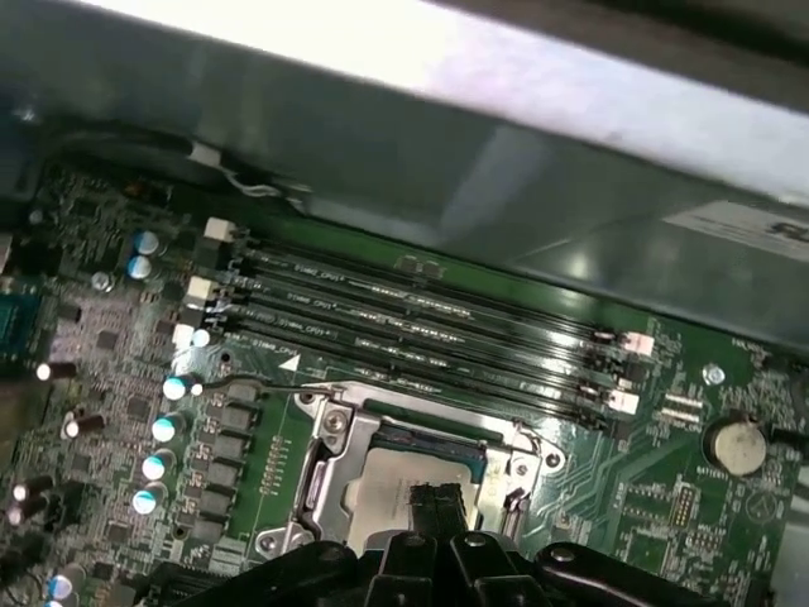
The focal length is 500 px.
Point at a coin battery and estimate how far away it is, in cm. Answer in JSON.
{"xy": [736, 441], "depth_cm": 18.4}
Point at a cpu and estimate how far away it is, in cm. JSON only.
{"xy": [381, 492], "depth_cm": 17.6}
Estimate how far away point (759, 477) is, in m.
0.191
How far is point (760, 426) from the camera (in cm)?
18.5
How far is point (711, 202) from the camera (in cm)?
7.3
